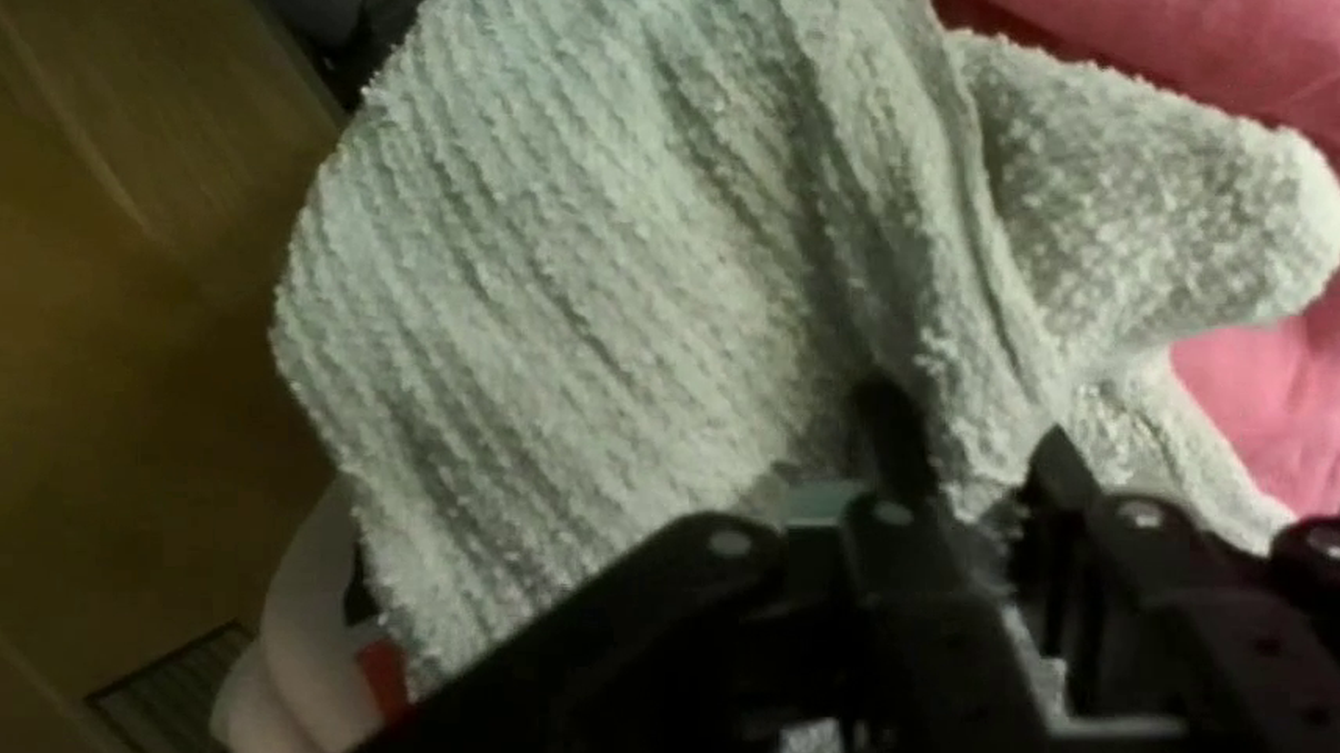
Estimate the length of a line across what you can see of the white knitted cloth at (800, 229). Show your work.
Physical size ≈ 14.5 cm
Edge pixels: (278, 319), (1306, 144)
Size in pixels = √((1306 - 278)² + (319 - 144)²) = 1043 px
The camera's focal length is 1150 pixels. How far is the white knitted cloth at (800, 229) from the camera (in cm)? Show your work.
Depth = focal length · physical size / size in pixels = 1150 · 14.5 / 1043 = 16.0 cm
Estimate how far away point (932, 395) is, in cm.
14.8
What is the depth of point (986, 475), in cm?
14.3
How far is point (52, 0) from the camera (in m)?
0.579
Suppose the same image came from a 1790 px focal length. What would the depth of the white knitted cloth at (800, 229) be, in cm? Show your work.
Depth = focal length · physical size / size in pixels = 1790 · 14.5 / 1043 = 24.9 cm
